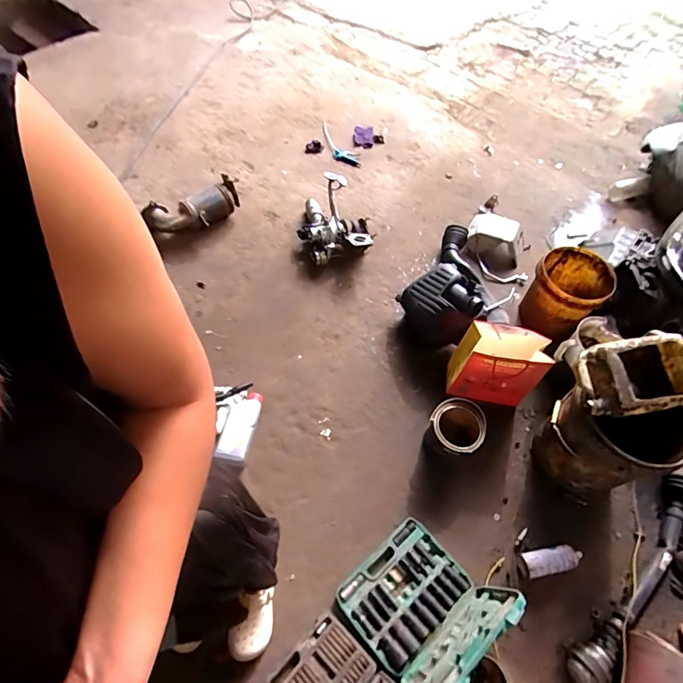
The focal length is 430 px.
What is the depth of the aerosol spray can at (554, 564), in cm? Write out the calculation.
Edges: (522, 567), (582, 553)
Physical span ≈ 18.2 cm
Span in the image = √((582 − 522)² + (567 − 553)²) = 62 px
Depth = focal length × physical span ÷ span in the image = 430 × 18.2 ÷ 62 = 126.2 cm
